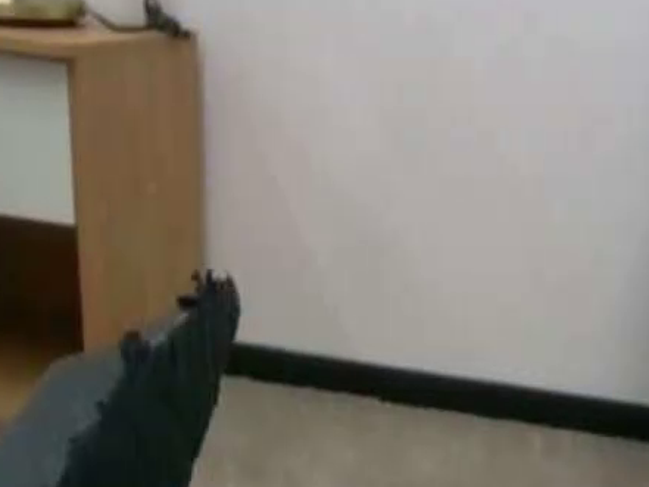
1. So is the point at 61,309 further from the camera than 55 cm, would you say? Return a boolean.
true
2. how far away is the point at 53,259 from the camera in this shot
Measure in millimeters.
1322 mm
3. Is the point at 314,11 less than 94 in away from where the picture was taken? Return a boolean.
true
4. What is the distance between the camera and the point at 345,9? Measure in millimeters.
1161 mm
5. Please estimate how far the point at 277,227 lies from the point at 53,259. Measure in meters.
0.380 m
